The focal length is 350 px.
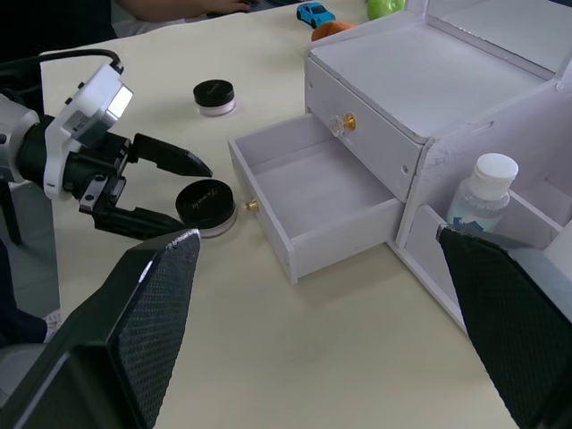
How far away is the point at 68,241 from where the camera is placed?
0.323 meters

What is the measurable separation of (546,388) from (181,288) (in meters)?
0.078

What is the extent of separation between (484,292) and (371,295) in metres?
0.207

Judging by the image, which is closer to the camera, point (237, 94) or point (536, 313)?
point (536, 313)

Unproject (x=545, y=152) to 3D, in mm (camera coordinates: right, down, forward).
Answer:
(214, -49, 287)

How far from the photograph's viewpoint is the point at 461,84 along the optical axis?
10.02 inches

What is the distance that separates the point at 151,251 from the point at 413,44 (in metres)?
0.313

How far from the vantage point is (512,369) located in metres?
0.070

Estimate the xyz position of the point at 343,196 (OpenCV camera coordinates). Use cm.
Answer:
(5.4, -1.4, 33.3)

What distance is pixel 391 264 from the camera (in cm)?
29.6

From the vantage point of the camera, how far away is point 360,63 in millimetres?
288

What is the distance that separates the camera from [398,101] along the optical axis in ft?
0.806

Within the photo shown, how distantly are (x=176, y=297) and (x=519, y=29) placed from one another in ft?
1.051

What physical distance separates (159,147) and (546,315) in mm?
320

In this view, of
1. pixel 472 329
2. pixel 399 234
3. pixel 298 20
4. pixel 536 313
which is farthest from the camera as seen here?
pixel 298 20

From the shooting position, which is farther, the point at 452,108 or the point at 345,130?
the point at 345,130

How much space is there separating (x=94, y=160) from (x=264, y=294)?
0.166 m

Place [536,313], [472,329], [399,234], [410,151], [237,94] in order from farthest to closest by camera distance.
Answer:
[237,94] → [399,234] → [410,151] → [472,329] → [536,313]

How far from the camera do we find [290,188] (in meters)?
0.350

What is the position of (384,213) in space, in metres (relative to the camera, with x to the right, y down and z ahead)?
(0.074, 0.002, 0.267)

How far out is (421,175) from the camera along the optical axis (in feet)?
0.755

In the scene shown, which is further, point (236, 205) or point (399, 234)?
point (236, 205)

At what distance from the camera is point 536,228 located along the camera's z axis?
0.231 meters
